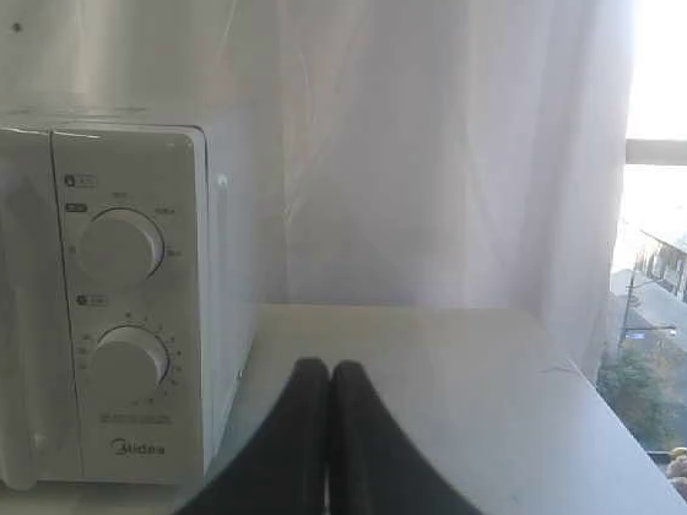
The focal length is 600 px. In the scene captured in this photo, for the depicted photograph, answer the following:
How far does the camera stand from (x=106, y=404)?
37.8cm

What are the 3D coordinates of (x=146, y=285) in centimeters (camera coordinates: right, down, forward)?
(-11.4, 1.6, 34.8)

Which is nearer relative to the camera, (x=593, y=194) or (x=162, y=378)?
(x=162, y=378)

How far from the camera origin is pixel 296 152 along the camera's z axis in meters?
0.667

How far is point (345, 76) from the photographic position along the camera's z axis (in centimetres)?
64.1

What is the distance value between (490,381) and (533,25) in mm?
366

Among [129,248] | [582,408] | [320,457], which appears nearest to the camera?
[320,457]

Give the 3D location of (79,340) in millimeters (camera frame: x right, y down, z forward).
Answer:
(-157, 49, 358)

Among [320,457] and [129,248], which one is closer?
[320,457]

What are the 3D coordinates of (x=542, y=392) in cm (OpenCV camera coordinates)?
(17.2, 11.7, 53.4)

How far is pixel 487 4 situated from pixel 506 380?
0.376 m

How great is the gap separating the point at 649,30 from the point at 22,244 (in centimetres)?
63.2

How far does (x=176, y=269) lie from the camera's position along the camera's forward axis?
347 mm

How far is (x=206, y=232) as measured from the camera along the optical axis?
0.369 metres

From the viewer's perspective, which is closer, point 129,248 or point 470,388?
point 129,248

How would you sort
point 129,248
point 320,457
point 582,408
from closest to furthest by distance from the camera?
point 320,457, point 129,248, point 582,408

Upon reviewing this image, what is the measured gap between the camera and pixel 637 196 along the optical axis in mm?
786

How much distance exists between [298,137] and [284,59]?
0.083 metres

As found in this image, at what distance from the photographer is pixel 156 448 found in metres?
0.397

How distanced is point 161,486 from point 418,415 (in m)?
0.205

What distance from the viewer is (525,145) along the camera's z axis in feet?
2.205

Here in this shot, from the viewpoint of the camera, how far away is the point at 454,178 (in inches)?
26.87

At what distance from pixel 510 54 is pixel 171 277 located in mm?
458
